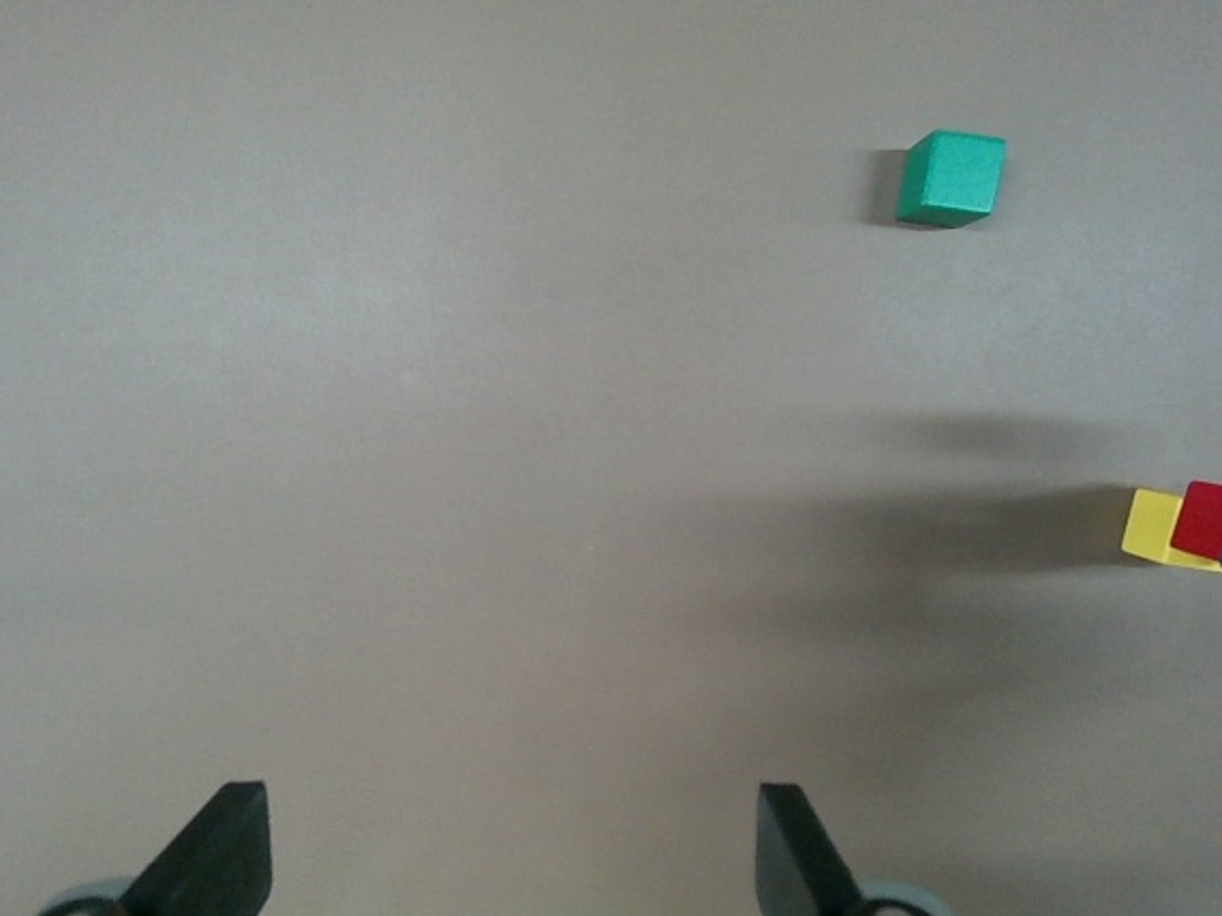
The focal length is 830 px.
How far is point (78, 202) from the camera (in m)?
0.616
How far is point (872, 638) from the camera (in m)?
0.660
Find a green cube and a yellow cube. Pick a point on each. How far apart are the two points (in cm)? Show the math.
Green cube: at (953, 172), depth ~ 55.0 cm
Yellow cube: at (1152, 514), depth ~ 61.7 cm
Offset in the image plane ~ 29.1 cm
Depth offset = 61.7 - 55.0 = 6.7 cm
Straight-line distance = sqrt(offset in the image plane**2 + depth offset**2) = sqrt(29.1**2 + 6.7**2) = 29.9 cm
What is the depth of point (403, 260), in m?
0.618
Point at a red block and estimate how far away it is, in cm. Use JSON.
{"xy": [1205, 518], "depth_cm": 56.0}
